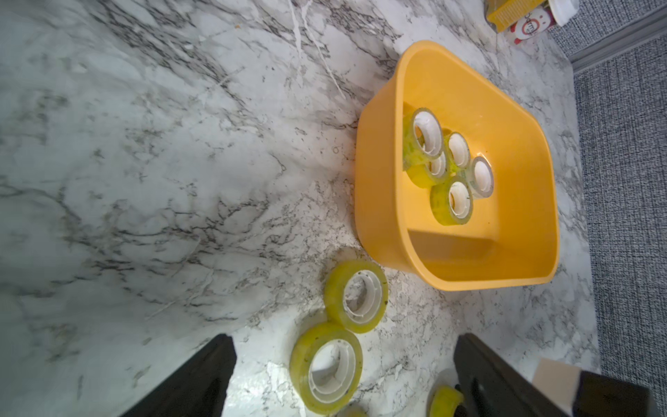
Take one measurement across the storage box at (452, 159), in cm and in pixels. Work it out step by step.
Real size ≈ 15.7 cm
Endpoints: (445, 48), (461, 290)
Apparent size = √((461 − 445)² + (290 − 48)²) = 243 px
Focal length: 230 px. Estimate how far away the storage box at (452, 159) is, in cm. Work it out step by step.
Depth = focal length × real size / apparent size = 230 × 15.7 / 243 = 14.9 cm
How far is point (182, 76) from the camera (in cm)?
13.5
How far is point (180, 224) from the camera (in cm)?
12.7
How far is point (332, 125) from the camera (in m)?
0.186
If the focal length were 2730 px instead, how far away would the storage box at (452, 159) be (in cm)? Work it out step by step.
Depth = focal length × real size / apparent size = 2730 × 15.7 / 243 = 176.4 cm
